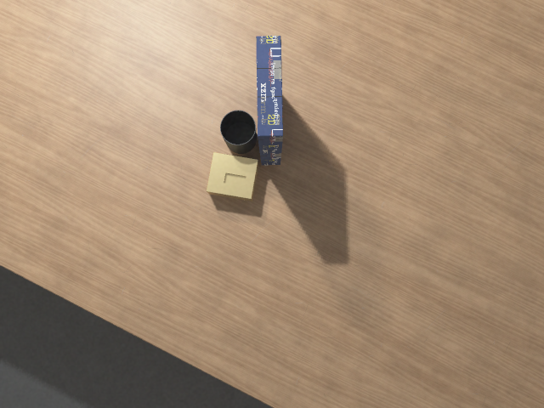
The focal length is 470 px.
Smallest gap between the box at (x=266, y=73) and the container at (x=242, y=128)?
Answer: 7 mm
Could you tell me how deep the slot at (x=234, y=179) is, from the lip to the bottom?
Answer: 5 mm
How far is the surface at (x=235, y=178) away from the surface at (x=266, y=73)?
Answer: 239 mm
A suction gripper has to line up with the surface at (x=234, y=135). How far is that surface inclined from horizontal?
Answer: 0°
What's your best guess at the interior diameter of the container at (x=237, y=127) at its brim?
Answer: 60 mm
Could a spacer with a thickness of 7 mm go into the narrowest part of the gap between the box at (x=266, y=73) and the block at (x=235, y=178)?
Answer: No
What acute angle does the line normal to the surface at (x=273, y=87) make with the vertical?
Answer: 0°
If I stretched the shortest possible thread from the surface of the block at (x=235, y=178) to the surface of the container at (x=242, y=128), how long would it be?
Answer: 12 mm
